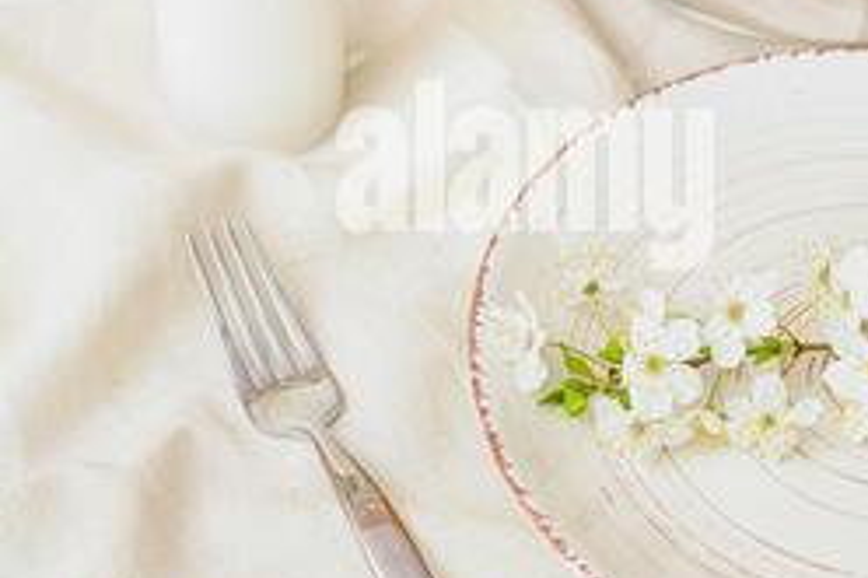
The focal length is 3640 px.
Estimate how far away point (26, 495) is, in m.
0.837
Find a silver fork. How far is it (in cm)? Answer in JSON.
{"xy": [386, 541], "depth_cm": 82.6}
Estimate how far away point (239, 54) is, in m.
0.906
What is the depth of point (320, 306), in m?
0.886
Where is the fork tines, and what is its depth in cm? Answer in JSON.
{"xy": [253, 310], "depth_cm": 87.8}
